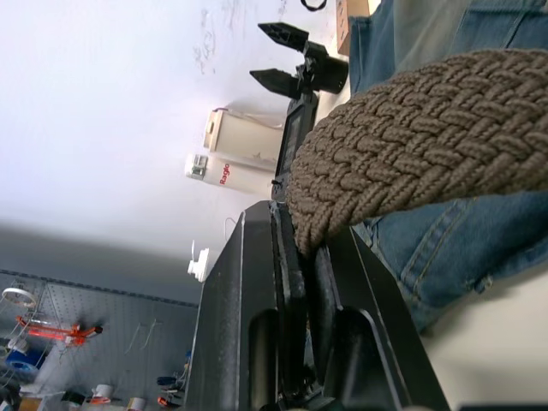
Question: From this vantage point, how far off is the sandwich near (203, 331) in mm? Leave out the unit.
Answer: No sandwich in view.

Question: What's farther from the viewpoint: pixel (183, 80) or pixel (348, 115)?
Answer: pixel (183, 80)

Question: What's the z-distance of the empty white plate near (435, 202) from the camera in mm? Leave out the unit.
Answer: Not in this picture.

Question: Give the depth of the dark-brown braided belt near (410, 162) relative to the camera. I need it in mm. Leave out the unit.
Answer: 62

